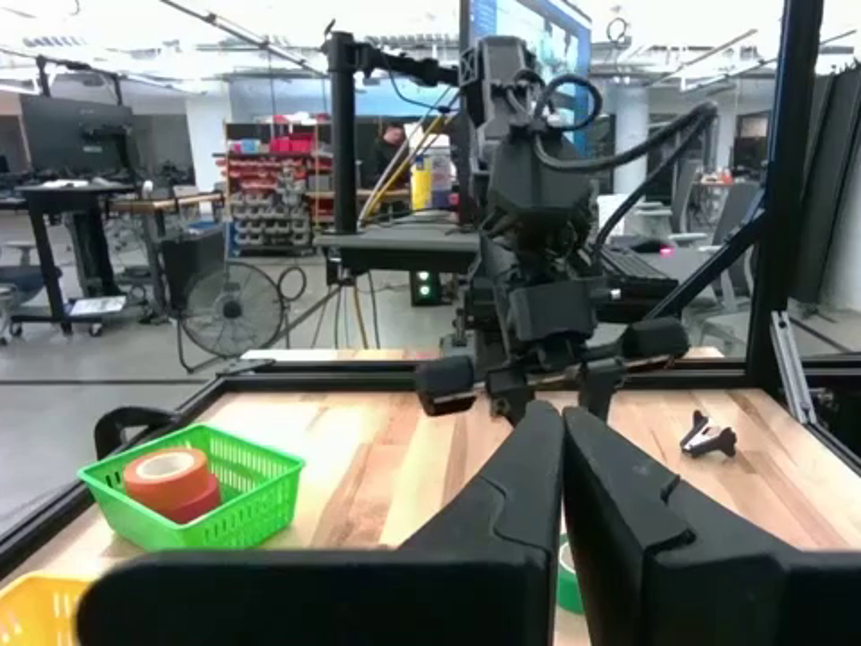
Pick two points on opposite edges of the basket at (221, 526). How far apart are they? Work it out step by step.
Physical size: about 15.6 cm
Opposite edges: (92, 490), (297, 482)
Apparent size = sqrt((297 - 92)^2 + (490 - 482)^2) = 205 px
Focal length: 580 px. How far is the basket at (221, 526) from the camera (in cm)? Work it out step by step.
Depth = focal length * physical size / apparent size = 580 * 15.6 / 205 = 44.1 cm
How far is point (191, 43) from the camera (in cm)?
421.0
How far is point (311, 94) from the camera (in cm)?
445.1
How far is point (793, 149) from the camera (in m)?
0.676
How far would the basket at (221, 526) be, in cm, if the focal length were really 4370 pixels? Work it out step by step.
Depth = focal length * physical size / apparent size = 4370 * 15.6 / 205 = 332.5 cm
